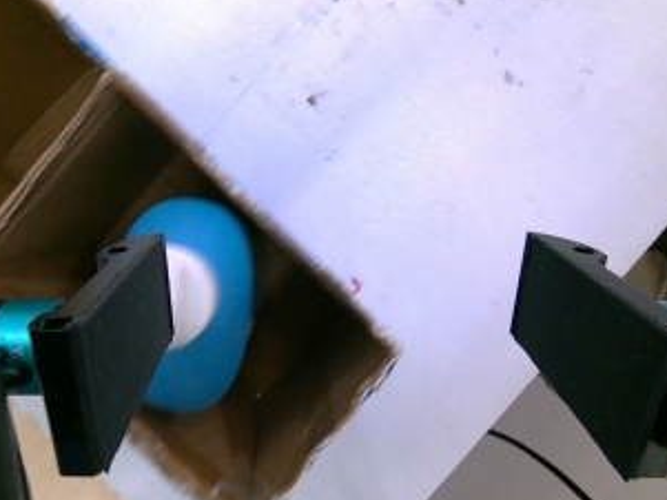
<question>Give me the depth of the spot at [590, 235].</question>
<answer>roughly 36.7 centimetres</answer>
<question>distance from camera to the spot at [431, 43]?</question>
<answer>roughly 35.1 centimetres</answer>
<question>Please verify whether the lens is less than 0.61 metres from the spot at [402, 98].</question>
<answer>yes</answer>
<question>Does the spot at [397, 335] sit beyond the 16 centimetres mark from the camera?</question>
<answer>yes</answer>
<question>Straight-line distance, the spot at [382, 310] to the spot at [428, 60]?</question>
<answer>roughly 18.3 centimetres</answer>
